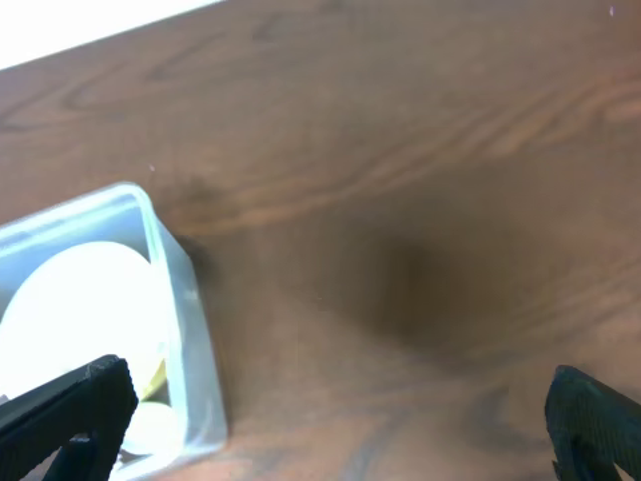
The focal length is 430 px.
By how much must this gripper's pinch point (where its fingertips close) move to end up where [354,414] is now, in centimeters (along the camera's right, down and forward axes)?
(2.1, 8.7, 20.7)

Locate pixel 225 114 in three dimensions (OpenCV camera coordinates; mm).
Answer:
(-100, -133, 458)

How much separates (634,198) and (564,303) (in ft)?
0.364

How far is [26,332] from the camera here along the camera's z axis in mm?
300

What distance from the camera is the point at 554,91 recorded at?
0.395 m

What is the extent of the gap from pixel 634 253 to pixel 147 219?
1.158 ft

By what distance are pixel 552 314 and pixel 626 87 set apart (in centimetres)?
23.6

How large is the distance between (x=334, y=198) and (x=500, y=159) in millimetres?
149

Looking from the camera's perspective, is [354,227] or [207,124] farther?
[207,124]

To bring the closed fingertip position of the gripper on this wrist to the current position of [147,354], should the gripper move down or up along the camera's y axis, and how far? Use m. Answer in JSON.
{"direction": "down", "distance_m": 0.040}

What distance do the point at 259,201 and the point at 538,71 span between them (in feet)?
0.970

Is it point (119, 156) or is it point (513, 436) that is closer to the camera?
point (513, 436)

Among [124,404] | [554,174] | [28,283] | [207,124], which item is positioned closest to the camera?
[124,404]

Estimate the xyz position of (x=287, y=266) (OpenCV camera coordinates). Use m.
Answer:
(-0.027, 0.022, 0.364)

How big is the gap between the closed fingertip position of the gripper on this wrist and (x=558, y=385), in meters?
0.048

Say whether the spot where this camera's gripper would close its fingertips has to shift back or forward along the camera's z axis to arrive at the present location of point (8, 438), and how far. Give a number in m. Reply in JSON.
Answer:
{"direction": "back", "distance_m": 0.028}

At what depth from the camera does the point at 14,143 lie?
0.495 m

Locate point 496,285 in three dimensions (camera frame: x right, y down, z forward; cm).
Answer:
(13.3, 3.4, 32.4)

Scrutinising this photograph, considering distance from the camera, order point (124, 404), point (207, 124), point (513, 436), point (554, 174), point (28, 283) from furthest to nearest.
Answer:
point (207, 124) > point (554, 174) > point (28, 283) > point (513, 436) > point (124, 404)

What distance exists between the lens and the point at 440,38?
1.489ft

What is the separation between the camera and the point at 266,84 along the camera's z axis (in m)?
0.467

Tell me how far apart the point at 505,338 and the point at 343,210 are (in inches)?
6.49

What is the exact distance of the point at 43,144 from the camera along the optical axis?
1.595 feet

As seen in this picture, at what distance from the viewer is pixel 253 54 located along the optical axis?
0.493 m

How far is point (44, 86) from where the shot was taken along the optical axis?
0.532 m

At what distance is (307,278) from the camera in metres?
0.355

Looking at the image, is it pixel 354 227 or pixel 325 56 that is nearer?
pixel 354 227
